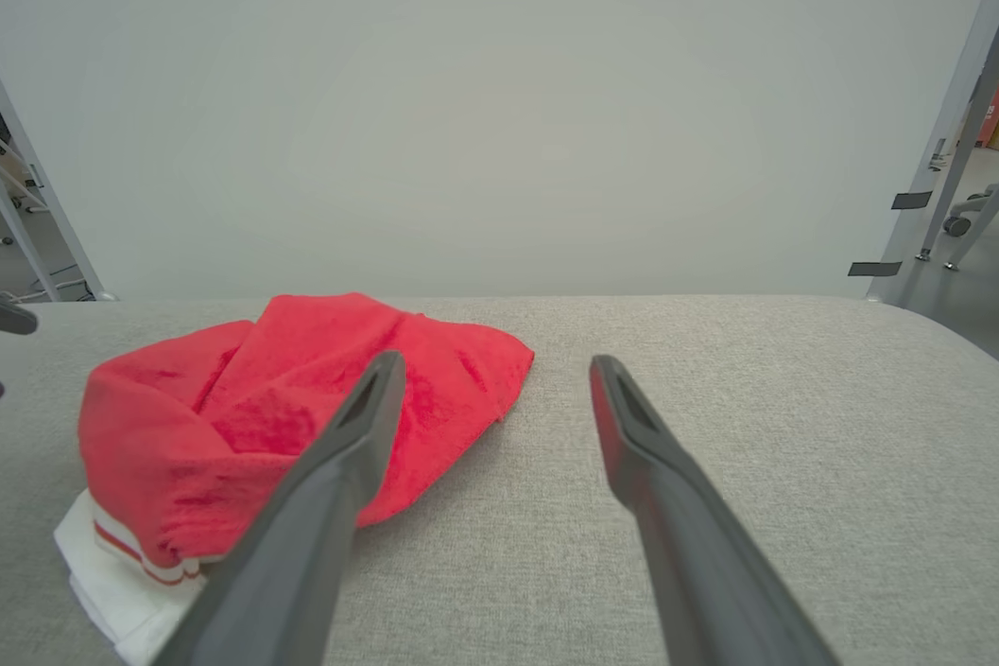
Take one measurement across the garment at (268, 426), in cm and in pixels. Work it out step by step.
Physical size ≈ 22.8 cm
Edge pixels: (88, 481), (527, 348)
Size in pixels = √((527 − 88)² + (481 − 348)²) = 459 px
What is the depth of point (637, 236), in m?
0.61
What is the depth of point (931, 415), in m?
0.27
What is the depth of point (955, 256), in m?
1.23
